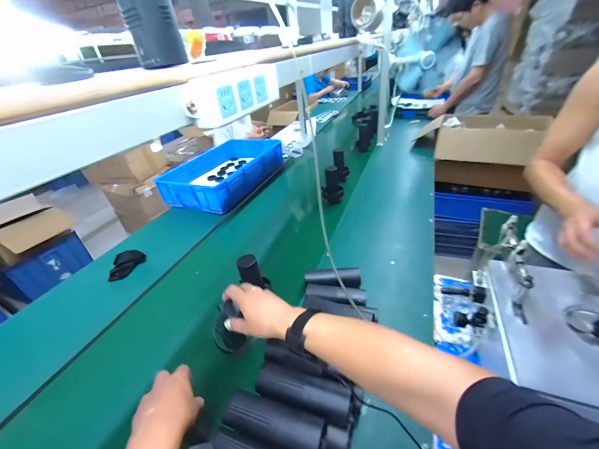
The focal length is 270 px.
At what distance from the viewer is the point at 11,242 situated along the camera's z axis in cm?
174.0

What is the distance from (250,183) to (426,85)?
1.92m

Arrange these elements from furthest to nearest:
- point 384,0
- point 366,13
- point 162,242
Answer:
point 384,0 > point 162,242 > point 366,13

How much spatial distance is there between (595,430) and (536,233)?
2.298 ft

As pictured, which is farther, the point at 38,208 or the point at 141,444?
the point at 38,208

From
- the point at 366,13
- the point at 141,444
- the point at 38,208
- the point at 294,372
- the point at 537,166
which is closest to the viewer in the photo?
the point at 141,444

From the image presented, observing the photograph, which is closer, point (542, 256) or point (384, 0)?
point (542, 256)

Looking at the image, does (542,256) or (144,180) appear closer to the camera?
(542,256)

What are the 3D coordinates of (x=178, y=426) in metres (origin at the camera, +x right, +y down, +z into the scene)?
(-0.149, 0.247, 0.328)

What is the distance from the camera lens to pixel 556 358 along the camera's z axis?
44.5 centimetres

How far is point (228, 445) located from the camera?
387 mm

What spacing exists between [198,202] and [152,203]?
3.964 feet

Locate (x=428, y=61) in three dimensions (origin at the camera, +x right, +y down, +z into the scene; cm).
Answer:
(78.8, -99.4, 163.2)

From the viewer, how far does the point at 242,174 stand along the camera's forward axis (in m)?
1.31

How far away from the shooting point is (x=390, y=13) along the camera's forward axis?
1.57 meters

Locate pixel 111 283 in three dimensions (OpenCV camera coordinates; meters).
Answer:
(-0.654, 0.205, 0.930)

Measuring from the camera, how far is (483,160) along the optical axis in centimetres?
150.5

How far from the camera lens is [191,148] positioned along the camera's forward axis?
2683 millimetres

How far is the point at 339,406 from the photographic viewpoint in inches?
16.67

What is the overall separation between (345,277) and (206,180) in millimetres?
1037

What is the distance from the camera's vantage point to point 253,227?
1.82m

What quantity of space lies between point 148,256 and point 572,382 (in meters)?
1.21

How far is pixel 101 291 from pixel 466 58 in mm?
2800
